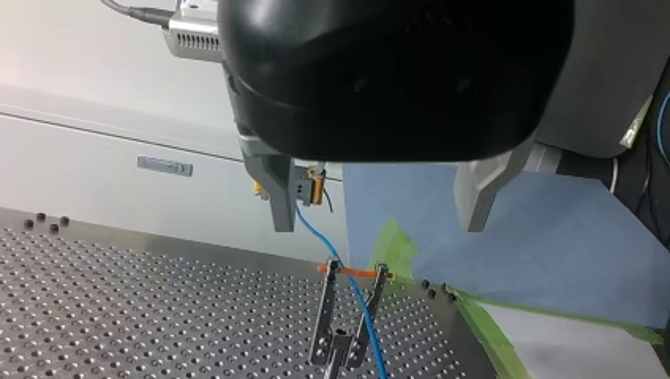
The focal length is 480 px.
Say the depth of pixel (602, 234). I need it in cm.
about 99.3cm
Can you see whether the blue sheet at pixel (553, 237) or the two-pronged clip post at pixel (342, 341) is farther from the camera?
the blue sheet
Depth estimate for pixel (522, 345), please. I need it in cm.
about 59.2cm
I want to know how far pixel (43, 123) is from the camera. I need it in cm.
about 103.0cm
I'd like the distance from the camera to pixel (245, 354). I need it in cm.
about 44.5cm
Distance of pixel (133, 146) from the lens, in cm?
about 106.0cm
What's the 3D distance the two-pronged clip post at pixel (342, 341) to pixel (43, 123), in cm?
about 102.1cm
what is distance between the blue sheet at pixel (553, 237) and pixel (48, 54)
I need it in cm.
about 127.5cm
